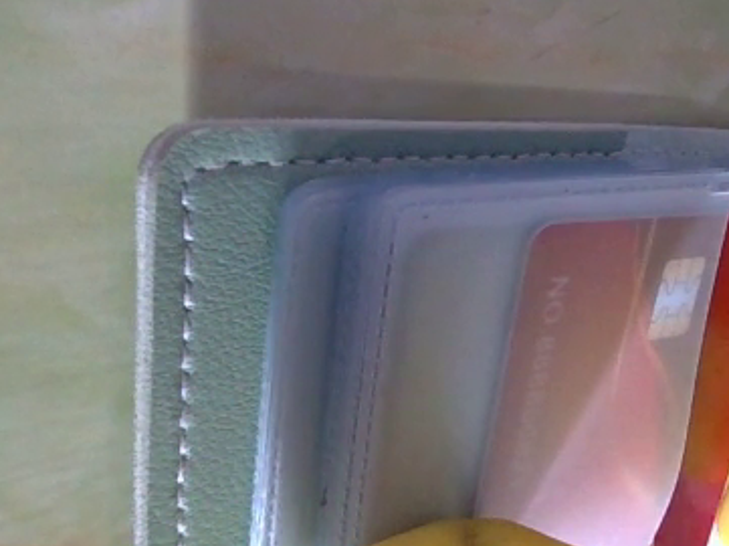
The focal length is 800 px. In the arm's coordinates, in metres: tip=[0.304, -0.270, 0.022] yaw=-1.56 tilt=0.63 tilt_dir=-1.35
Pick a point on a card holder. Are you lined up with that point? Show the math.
Card holder: at (221, 389)
Spot straight below the gripper: (469, 512)
Error right in the image ≈ -0.027 m
Error up in the image ≈ 0.023 m
Image right, in the arm's axes = (cos(yaw), sin(yaw)) = (cos(-1.56), sin(-1.56)) = (0.011, -1.000)
Image up, in the arm's axes = (-sin(yaw), cos(yaw)) = (1.000, 0.011)
Move = error right × image right + error up × image up = -0.027 × (0.011, -1.000) + 0.023 × (1.000, 0.011) = (0.023, 0.027) m
Target = tip + move = (0.304, -0.270) + (0.023, 0.027) = (0.327, -0.243) m
Distance to move = √(0.023² + 0.027²) = 0.035 m
Lined up (within 0.02 m)? 0.035 ≥ 0.02, so no
